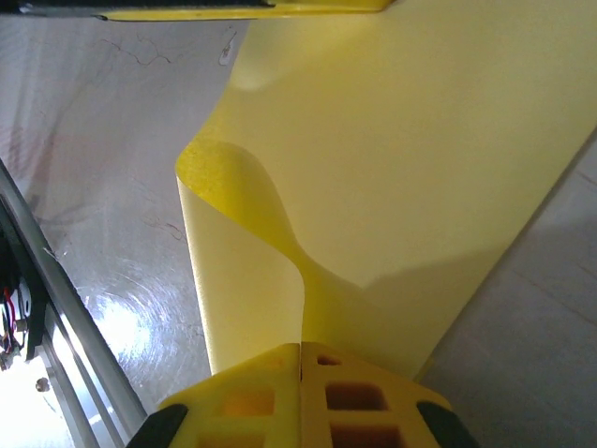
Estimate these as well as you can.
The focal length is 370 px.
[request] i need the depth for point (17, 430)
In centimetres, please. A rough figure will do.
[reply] Looks like 34 centimetres.
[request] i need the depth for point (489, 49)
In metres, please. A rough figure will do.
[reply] Depth: 0.07 metres.
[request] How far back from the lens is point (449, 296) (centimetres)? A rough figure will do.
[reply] The depth is 8 centimetres.
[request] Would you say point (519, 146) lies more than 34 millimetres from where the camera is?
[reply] yes
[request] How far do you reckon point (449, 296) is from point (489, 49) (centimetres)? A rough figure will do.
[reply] About 5 centimetres.
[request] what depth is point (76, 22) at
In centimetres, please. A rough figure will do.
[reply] The camera is 22 centimetres from point (76, 22).
